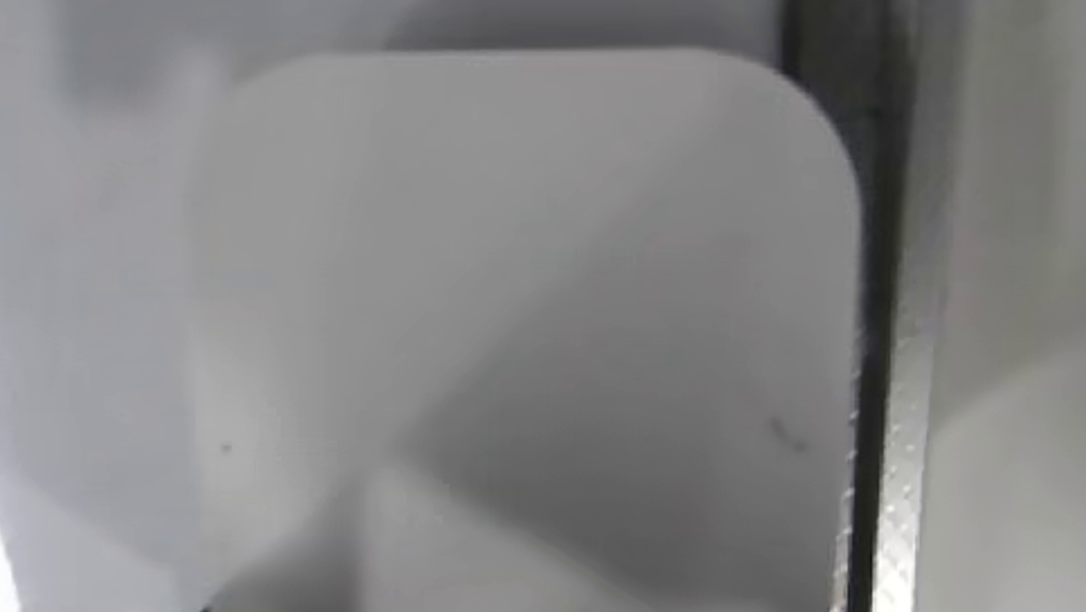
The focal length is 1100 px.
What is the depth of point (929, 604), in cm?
15.4
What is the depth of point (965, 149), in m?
0.131
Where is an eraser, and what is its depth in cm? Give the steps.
Pixel: (520, 502)
Opposite edges: (221, 544), (835, 544)
Size in the image = 835 - 221 = 614 px
Real size ~ 6.0 cm
Distance from the camera = focal length * real size / size in the image = 1100 * 6.0 / 614 = 10.7 cm
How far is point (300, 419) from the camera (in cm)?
10.6
